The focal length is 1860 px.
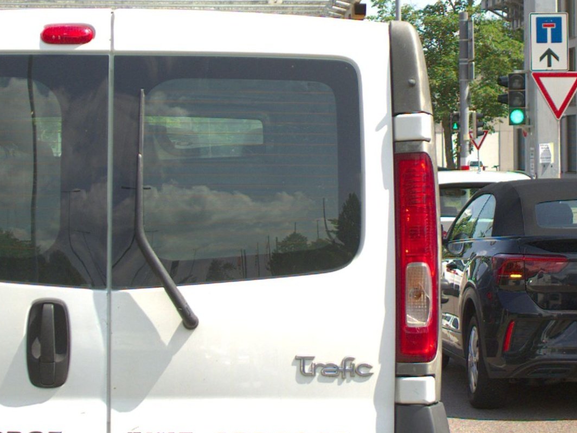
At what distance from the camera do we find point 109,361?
4.85 m

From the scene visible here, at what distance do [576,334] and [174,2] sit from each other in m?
6.97

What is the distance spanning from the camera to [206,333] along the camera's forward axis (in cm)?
486

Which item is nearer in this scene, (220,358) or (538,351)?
(220,358)

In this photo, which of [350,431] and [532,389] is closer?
[350,431]

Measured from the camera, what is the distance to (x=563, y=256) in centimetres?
1157

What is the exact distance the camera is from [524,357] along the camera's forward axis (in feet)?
38.4

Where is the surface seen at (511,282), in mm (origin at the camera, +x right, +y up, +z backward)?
(1393, -408, -11708)

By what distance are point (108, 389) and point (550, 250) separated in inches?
279

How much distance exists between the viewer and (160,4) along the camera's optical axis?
5090 mm

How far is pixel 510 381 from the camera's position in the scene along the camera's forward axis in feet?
39.0

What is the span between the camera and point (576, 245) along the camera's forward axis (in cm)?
1171

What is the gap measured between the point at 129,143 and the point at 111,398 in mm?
673

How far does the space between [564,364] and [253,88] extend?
22.6ft

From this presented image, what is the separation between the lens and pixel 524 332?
1167cm

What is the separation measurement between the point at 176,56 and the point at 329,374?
3.06 feet

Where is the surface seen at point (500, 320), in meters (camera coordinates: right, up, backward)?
(1.33, -0.64, -11.70)

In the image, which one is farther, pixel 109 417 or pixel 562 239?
pixel 562 239

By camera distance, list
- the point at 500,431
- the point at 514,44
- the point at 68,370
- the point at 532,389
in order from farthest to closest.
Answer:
the point at 514,44 → the point at 532,389 → the point at 500,431 → the point at 68,370

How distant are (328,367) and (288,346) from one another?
0.39 ft

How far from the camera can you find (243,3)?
5.08 meters

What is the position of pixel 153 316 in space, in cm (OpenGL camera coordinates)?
(-35, -26, -484)

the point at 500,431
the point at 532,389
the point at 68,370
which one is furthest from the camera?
the point at 532,389
